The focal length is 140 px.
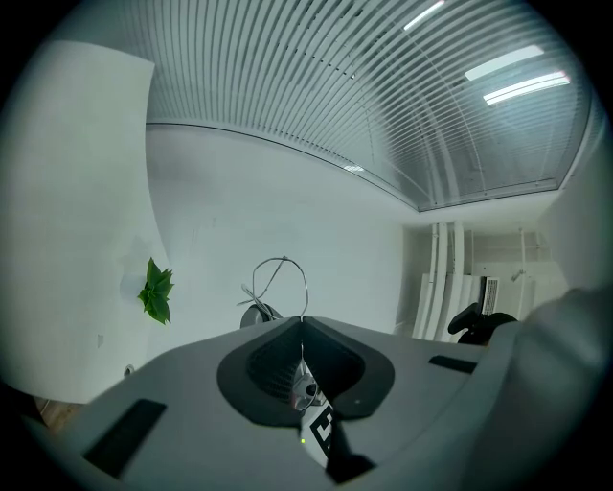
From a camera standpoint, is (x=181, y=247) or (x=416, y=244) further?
(x=416, y=244)

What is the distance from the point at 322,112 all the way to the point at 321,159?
203 millimetres

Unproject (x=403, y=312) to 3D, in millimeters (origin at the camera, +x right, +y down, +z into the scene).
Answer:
(895, 631, 1131)

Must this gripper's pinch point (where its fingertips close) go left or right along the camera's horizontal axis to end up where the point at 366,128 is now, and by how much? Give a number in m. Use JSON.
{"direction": "right", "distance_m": 0.200}

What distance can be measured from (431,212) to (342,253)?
0.755m

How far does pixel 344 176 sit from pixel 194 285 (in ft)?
2.877

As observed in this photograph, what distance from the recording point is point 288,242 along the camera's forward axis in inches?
28.83

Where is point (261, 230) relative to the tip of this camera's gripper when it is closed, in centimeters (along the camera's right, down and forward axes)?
(-23.0, -12.1, 57.3)

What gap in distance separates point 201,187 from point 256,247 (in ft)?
1.300

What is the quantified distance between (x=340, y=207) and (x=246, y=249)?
58.0cm

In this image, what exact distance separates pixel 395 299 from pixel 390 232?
0.566 metres

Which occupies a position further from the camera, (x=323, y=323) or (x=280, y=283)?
(x=280, y=283)

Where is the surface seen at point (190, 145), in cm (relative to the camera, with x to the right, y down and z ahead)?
(-48.2, -40.9, 42.6)

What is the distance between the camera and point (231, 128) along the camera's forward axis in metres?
0.411

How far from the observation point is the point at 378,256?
3.197 ft

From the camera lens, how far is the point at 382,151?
0.500 metres

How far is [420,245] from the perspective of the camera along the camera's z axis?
3.937 feet

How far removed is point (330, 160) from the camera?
57.7 centimetres

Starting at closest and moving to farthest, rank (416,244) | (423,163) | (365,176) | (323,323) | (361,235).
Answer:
(323,323) < (423,163) < (365,176) < (361,235) < (416,244)

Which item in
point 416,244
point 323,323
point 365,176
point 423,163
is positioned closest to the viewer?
point 323,323

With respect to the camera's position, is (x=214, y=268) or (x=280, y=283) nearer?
(x=214, y=268)

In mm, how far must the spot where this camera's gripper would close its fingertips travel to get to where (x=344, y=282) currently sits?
795

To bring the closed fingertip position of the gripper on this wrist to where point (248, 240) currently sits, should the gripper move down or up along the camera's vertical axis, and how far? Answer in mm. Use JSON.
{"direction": "up", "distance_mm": 74}

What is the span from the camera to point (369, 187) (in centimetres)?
72.9

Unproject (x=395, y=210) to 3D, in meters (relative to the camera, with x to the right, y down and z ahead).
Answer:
(0.630, -0.245, 0.935)

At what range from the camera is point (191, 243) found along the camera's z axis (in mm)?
553

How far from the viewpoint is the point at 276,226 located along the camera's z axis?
710mm
